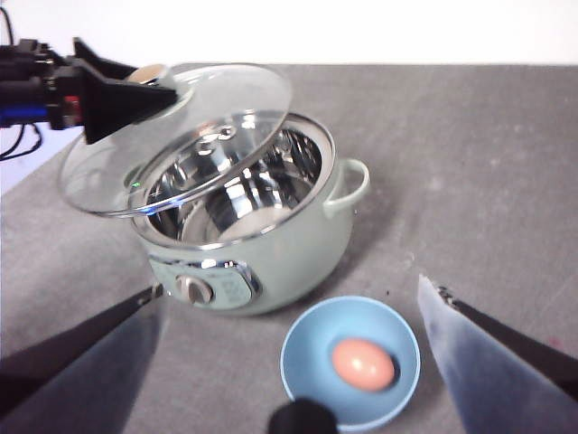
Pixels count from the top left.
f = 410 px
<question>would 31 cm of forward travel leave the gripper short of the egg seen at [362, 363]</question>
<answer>No.</answer>
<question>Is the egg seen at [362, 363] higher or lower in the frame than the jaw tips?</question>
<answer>Lower.</answer>
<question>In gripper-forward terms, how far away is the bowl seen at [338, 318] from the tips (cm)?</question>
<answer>22.0 cm.</answer>
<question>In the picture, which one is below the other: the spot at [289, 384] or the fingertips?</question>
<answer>The spot at [289, 384].</answer>
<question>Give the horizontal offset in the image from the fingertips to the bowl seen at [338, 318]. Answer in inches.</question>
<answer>Right 1.6 in.</answer>
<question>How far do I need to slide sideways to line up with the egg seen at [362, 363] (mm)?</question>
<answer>Right 59 mm.</answer>
